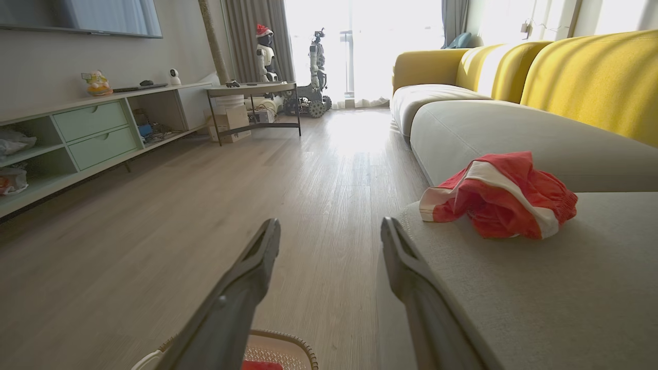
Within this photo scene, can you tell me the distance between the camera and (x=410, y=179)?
1.39 meters

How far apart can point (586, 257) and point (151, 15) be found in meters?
2.89

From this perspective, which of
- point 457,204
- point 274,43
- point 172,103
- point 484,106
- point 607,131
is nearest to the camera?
point 457,204

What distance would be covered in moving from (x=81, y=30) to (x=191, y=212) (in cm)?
142.1

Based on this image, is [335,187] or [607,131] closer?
[607,131]

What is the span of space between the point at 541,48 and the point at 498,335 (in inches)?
70.32

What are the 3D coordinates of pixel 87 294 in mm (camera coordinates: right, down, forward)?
(-765, 349, 790)

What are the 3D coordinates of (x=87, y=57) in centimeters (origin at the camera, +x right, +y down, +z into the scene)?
(-157.0, -83.6, 160.6)

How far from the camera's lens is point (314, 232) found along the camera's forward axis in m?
1.01

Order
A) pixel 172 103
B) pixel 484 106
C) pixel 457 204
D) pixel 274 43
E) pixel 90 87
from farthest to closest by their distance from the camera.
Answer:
pixel 274 43, pixel 172 103, pixel 90 87, pixel 484 106, pixel 457 204

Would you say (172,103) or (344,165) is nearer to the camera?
(344,165)

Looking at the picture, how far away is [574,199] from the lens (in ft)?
1.01

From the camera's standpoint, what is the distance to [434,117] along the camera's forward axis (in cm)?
122.5

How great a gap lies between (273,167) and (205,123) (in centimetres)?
102.7

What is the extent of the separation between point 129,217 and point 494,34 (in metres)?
3.15

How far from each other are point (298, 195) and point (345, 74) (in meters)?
2.84

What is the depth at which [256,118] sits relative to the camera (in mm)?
2811

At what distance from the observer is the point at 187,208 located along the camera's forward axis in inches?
49.90

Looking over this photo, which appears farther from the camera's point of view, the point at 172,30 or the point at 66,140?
the point at 172,30

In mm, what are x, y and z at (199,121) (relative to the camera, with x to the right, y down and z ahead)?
(-1109, -548, 2202)

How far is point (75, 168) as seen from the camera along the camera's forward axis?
129.2cm

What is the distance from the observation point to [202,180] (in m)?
1.59

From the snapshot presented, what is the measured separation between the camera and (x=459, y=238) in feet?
1.20
